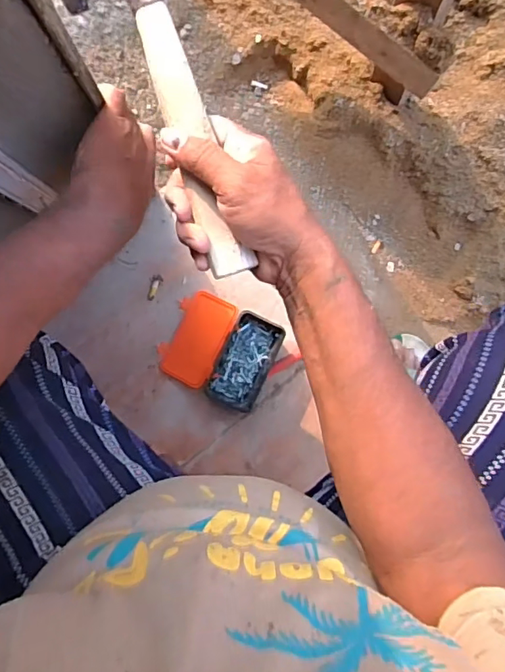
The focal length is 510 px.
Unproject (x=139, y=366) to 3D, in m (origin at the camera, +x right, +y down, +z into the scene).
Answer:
(-0.180, 0.045, 0.825)

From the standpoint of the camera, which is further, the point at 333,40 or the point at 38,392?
the point at 333,40

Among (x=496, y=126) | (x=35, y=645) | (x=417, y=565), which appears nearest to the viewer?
(x=35, y=645)

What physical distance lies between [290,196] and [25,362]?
33.1cm

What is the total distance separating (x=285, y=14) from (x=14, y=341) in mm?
721

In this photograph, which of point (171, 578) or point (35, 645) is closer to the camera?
point (35, 645)

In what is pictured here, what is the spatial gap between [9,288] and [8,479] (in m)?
0.206

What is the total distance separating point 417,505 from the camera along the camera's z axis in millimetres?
345

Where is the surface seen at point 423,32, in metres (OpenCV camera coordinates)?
(0.213, -0.378, 0.586)

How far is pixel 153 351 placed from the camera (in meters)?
0.828

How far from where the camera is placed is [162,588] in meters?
0.295

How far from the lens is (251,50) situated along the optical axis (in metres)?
0.822

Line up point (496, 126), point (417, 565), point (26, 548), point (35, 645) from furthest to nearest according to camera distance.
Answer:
point (496, 126) → point (26, 548) → point (417, 565) → point (35, 645)

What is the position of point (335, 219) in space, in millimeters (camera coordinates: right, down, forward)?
(145, -203, 854)

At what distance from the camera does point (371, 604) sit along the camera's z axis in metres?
0.291

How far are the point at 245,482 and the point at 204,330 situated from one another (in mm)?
389

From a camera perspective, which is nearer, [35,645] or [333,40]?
[35,645]

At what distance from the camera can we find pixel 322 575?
319 mm

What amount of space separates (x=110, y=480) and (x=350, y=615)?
0.986 feet

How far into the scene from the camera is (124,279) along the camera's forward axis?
80.8cm

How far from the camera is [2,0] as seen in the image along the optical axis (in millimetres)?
305

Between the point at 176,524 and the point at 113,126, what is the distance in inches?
13.50

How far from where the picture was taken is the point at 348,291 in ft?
1.189
